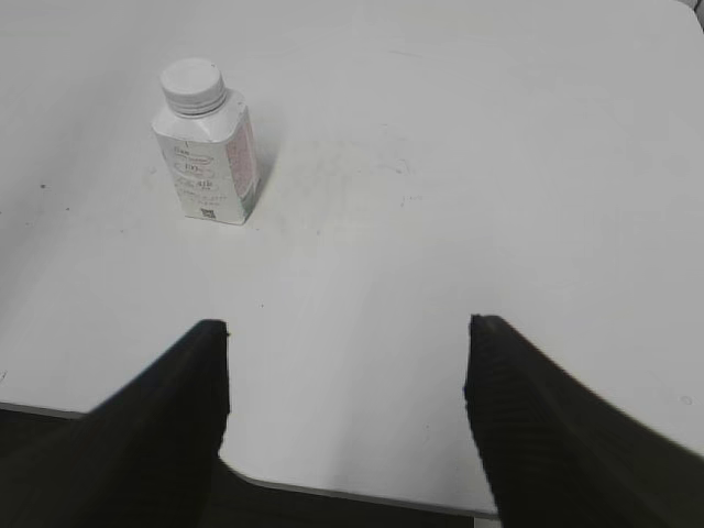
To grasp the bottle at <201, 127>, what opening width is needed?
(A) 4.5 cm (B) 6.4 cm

B

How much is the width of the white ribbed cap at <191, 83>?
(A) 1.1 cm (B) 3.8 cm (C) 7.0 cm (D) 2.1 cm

B

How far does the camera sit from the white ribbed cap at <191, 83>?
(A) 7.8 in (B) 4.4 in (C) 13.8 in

C

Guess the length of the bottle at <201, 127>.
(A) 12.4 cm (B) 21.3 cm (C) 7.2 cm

A

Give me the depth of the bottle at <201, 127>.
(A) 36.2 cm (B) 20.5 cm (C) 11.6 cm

A

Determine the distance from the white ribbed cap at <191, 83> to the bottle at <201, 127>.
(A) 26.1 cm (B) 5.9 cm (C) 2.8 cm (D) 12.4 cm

C

